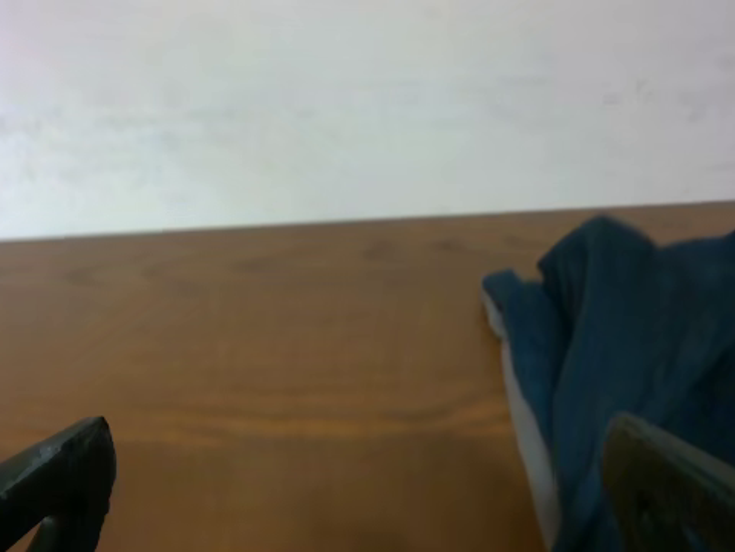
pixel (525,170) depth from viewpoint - 58.5cm.
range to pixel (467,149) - 57.0cm.
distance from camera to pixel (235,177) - 58.3cm.
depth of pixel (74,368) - 40.1cm.
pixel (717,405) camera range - 29.0cm.
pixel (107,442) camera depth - 9.4cm.
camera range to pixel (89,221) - 61.1cm.
